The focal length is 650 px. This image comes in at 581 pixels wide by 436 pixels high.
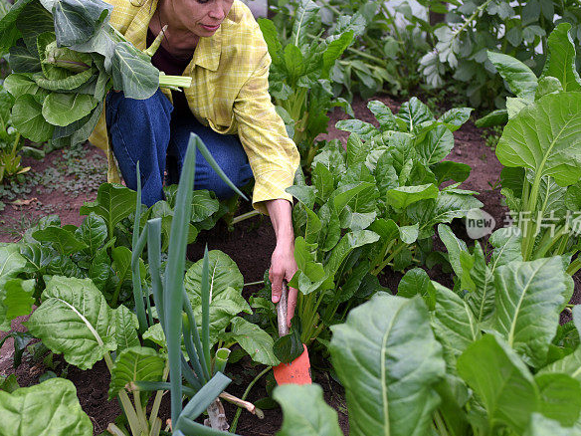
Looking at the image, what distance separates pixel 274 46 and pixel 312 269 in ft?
4.11

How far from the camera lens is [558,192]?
2.06 meters

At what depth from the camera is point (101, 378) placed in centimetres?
178

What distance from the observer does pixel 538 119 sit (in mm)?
1783

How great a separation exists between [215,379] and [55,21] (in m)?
0.90

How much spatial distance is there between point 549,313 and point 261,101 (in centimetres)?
115

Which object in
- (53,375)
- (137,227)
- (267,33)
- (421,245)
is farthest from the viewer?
(267,33)

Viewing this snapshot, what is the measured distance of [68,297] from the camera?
1505 mm

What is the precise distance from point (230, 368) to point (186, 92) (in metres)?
0.88

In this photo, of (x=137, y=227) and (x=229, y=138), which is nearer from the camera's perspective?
(x=137, y=227)

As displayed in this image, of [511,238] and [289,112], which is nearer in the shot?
[511,238]

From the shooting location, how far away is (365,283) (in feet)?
6.19

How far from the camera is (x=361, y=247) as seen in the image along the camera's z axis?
1866mm

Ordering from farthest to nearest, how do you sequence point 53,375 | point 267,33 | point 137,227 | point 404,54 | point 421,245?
1. point 404,54
2. point 267,33
3. point 421,245
4. point 53,375
5. point 137,227

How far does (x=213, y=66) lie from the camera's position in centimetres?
200

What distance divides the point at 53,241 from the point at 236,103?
708mm

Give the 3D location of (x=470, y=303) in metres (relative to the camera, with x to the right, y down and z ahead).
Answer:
(0.41, 0.19, 1.48)

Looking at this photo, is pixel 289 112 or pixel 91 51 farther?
pixel 289 112

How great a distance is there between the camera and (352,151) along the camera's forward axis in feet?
6.90

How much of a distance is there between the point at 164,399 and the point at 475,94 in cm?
233

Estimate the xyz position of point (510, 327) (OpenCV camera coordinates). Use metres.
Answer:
(0.43, 0.21, 1.29)

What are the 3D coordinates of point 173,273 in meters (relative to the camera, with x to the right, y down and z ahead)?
(-0.19, 0.09, 1.06)

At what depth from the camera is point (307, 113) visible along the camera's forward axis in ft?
8.89
